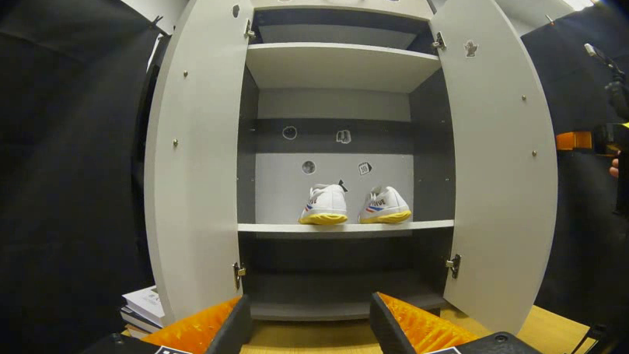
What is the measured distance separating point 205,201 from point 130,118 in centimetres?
80.4

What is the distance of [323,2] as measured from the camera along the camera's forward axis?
50.0 cm

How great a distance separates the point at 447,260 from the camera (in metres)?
0.446

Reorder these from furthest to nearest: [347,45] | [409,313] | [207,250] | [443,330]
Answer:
1. [347,45]
2. [207,250]
3. [409,313]
4. [443,330]

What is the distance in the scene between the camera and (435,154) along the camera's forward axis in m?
0.572

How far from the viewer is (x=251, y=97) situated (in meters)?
0.618

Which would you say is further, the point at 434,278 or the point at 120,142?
the point at 120,142

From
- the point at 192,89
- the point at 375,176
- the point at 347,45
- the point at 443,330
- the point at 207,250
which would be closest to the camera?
the point at 443,330

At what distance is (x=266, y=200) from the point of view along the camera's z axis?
2.364ft

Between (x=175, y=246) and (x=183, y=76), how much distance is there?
0.219 m

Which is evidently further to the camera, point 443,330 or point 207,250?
point 207,250

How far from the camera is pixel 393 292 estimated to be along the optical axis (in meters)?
0.482

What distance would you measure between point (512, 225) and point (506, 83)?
258mm

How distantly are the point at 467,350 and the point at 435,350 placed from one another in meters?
0.017

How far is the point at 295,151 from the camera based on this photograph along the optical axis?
72.1cm

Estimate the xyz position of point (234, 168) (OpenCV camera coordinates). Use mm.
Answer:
(-148, -19, 442)

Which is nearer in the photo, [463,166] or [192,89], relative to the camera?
[192,89]

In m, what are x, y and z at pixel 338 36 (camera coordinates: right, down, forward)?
(0.071, -0.490, 0.644)

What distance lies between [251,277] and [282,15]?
2.625 feet

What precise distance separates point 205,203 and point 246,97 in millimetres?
362

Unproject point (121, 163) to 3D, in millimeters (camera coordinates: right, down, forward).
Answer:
(-726, -70, 729)

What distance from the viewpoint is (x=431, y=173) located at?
596 millimetres

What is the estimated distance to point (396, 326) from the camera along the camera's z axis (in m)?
0.098
